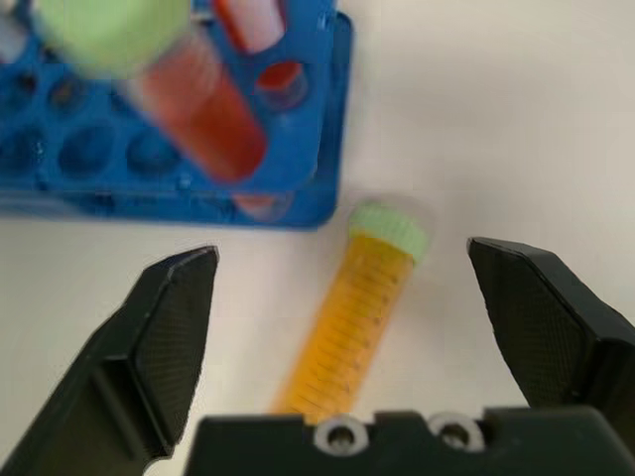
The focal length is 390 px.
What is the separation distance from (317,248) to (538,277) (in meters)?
0.12

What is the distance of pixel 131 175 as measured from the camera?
157mm

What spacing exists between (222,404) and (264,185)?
103 mm

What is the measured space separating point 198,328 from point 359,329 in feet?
0.28

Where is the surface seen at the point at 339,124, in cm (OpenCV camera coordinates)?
(1.3, -5.6, 19.6)

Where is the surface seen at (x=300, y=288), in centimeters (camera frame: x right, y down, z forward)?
(-0.7, 2.4, 18.7)

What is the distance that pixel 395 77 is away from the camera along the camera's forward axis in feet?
0.68

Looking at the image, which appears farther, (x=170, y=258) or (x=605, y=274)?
(x=605, y=274)

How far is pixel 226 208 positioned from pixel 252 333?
63 mm

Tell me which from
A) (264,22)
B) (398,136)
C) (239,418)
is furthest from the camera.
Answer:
(398,136)

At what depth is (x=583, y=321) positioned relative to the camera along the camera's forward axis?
63mm

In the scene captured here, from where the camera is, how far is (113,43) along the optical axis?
0.09 m

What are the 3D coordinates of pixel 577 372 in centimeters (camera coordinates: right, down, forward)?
(4.3, 2.2, 6.4)

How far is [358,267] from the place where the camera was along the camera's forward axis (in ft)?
0.53

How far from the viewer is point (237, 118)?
0.13 meters

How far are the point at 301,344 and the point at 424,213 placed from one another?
84 millimetres

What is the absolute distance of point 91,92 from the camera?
17.5cm

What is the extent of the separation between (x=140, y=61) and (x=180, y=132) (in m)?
0.03

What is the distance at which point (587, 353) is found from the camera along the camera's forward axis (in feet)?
0.20

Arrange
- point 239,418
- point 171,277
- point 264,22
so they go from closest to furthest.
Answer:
point 239,418
point 171,277
point 264,22

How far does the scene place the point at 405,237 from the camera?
0.518ft

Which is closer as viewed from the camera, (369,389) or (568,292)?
(568,292)

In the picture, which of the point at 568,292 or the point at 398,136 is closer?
the point at 568,292
